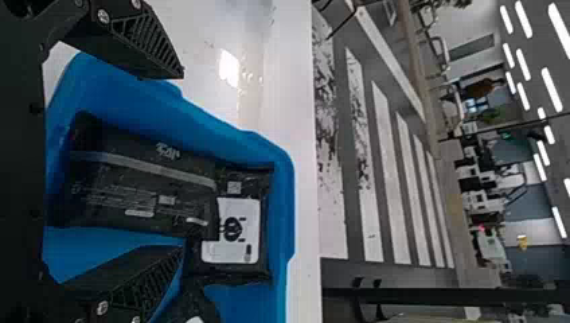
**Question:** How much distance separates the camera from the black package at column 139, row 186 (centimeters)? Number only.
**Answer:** 24.8

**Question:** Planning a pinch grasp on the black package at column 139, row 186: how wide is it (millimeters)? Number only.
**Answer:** 79

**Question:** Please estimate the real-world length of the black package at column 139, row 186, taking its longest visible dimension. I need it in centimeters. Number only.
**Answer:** 12.7

